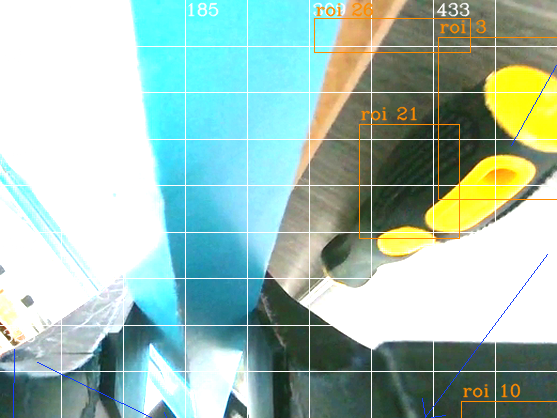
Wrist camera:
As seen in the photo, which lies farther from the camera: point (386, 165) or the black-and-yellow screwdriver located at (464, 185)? point (386, 165)
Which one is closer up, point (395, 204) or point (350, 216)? point (395, 204)
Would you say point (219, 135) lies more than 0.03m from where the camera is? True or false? True.
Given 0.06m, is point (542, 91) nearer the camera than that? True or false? False.
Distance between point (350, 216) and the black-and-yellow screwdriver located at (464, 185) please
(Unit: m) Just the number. 0.074
